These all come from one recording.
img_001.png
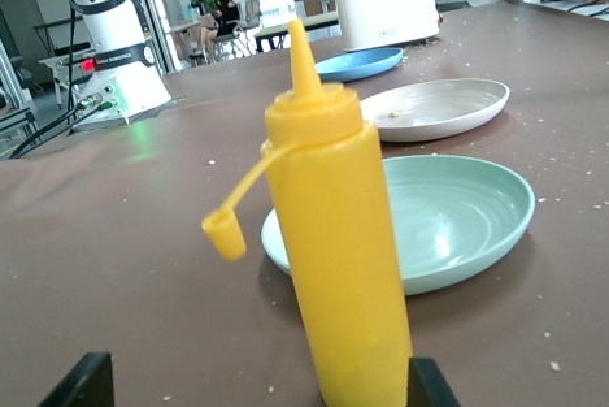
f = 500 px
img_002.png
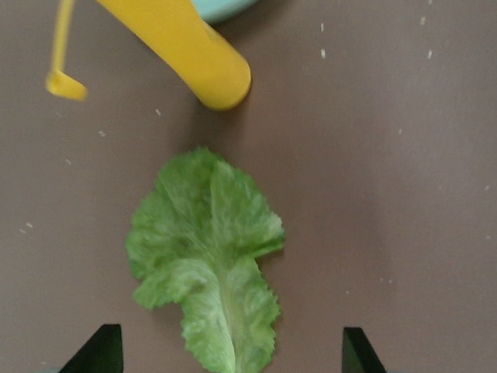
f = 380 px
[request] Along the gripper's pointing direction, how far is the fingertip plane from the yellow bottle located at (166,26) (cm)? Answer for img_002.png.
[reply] approx. 5.6 cm
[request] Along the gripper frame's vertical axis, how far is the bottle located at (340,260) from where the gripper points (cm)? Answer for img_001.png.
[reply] up 2.5 cm
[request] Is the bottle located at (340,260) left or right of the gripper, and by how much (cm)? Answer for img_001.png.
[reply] right 2.8 cm
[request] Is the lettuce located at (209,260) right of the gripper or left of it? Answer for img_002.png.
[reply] left
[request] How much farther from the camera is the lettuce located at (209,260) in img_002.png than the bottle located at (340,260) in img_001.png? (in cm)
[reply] 4.8 cm
